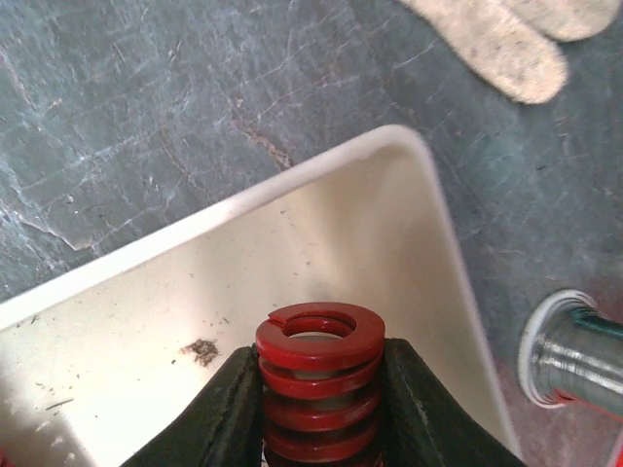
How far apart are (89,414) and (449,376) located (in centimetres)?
14.3

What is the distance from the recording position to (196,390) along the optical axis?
124mm

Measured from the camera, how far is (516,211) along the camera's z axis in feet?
0.577

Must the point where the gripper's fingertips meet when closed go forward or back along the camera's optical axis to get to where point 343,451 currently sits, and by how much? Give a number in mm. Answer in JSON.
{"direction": "back", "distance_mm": 19}

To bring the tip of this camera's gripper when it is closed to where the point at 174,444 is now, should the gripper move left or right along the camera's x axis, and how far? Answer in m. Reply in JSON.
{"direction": "left", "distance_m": 0.020}

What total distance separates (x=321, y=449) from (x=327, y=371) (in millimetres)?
16

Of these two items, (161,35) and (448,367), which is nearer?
(161,35)

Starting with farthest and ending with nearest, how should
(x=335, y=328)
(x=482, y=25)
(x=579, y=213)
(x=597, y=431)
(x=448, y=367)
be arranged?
(x=597, y=431), (x=579, y=213), (x=448, y=367), (x=482, y=25), (x=335, y=328)

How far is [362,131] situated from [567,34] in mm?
108

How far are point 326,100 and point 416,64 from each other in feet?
0.138

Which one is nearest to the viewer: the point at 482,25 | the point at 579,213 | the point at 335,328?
the point at 335,328

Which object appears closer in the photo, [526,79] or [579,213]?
[526,79]

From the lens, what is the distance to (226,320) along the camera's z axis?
0.411ft

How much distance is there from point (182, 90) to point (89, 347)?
82 millimetres

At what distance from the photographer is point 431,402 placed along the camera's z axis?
62 mm

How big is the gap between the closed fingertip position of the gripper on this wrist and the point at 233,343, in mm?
42

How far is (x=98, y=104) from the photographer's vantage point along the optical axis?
0.107 meters

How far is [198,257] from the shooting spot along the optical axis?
0.392 ft

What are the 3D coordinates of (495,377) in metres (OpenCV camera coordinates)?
(0.091, 0.071, 0.183)

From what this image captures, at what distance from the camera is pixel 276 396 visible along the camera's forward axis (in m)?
0.080

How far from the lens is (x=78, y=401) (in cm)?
11.0

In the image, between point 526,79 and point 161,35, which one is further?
point 526,79

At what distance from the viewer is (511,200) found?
17.4cm

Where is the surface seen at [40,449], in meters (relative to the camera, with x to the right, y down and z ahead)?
(-0.078, 0.063, 0.109)

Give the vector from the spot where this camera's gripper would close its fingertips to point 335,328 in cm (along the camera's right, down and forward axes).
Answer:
(0.6, -0.7, 0.5)

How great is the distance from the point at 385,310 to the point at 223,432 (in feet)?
0.343

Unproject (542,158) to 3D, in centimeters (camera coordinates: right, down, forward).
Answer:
(11.2, -3.5, 17.9)
